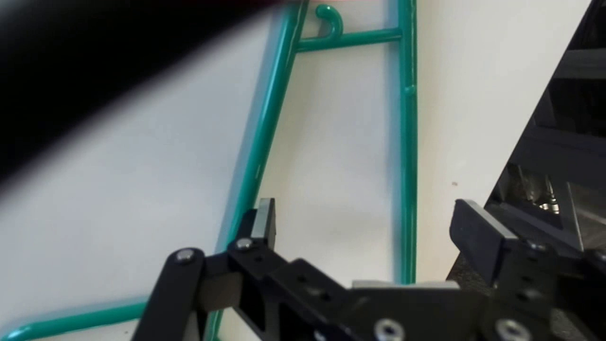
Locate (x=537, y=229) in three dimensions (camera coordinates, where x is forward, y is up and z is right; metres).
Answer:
(0.841, -0.154, 0.621)

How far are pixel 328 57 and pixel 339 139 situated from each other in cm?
3.9

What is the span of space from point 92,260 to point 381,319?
0.151 meters

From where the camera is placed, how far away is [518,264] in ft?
0.319

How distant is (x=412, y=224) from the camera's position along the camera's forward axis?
179 mm

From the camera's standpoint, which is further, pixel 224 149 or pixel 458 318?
pixel 224 149

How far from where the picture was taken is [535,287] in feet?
0.282

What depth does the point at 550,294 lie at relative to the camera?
83 mm

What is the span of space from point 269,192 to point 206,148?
0.124 ft

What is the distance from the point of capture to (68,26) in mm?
133

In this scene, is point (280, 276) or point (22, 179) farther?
point (22, 179)

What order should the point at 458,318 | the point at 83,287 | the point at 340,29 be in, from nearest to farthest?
1. the point at 458,318
2. the point at 340,29
3. the point at 83,287

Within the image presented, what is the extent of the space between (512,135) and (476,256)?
81mm

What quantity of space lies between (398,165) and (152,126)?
0.404 ft

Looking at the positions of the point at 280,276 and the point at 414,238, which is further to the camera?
the point at 414,238

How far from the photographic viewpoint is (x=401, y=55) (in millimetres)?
154

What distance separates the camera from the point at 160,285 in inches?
3.67

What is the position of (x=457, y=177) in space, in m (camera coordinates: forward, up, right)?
(0.178, -0.004, 0.088)

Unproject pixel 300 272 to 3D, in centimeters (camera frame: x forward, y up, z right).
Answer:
(9.4, -3.0, 0.1)

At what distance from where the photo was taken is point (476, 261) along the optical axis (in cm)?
13.4

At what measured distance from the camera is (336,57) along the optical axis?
0.152 m

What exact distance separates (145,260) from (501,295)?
0.156 meters

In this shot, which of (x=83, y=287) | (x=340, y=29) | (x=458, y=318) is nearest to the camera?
(x=458, y=318)
